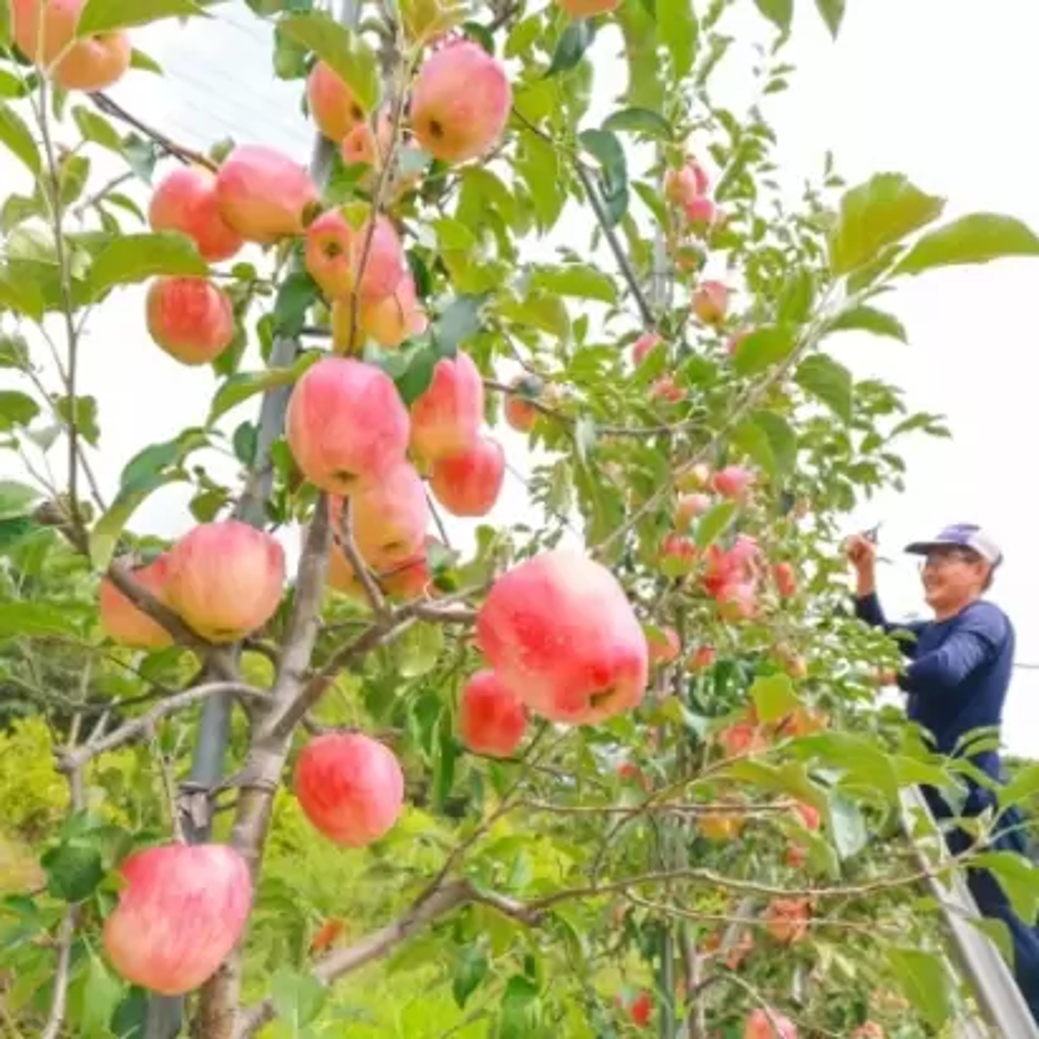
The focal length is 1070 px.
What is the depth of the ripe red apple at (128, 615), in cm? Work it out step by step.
Endpoints: (161, 554), (161, 648)
Physical size ≈ 6.1 cm
Size in pixels = 648 - 554 = 94 px
Distance from the camera = focal length * physical size / size in pixels = 1070 * 6.1 / 94 = 69.4 cm
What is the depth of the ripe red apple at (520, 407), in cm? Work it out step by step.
Endpoints: (527, 374), (520, 432)
Physical size ≈ 6.3 cm
Size in pixels = sqrt((527 - 520)^2 + (432 - 374)^2) = 58 px
Distance from the camera = focal length * physical size / size in pixels = 1070 * 6.3 / 58 = 116.2 cm
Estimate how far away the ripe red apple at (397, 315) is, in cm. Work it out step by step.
Endpoints: (364, 338), (420, 300)
Physical size ≈ 4.3 cm
Size in pixels = sqrt((420 - 364)^2 + (338 - 300)^2) = 68 px
Distance from the camera = focal length * physical size / size in pixels = 1070 * 4.3 / 68 = 67.7 cm
